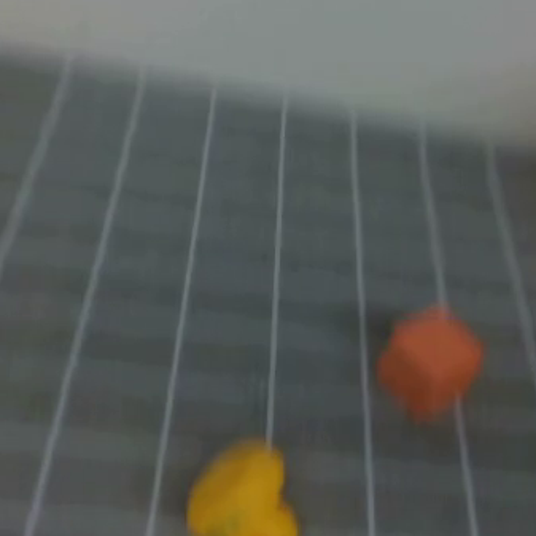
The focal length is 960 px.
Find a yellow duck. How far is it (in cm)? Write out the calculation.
Pixel: (239, 506)
Opposite edges: (191, 493), (280, 493)
Apparent size = 280 − 191 = 89 px
True size ≈ 4.1 cm
Depth = focal length × true size / apparent size = 960 × 4.1 / 89 = 44.2 cm
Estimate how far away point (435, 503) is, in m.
0.470
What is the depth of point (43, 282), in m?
0.528
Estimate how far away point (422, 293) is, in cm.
58.6
